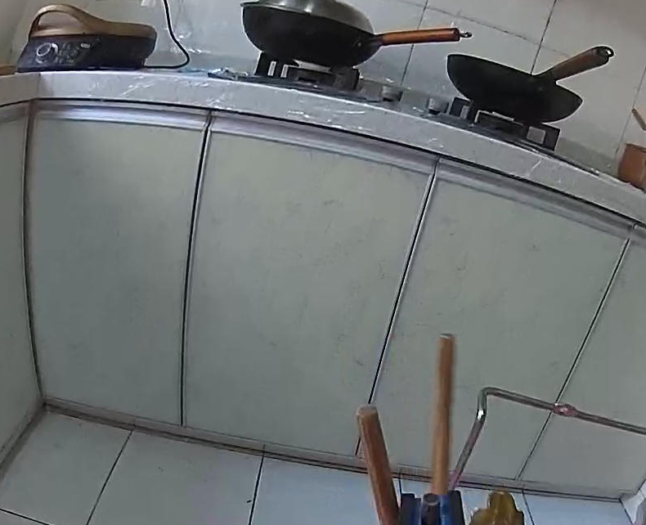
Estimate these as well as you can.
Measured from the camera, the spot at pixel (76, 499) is 87 cm away.
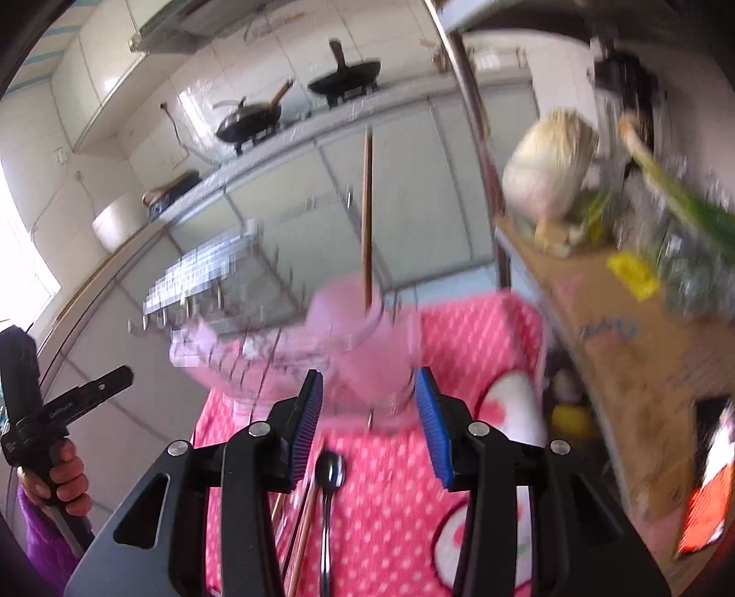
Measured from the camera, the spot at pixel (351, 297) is 21 cm away.
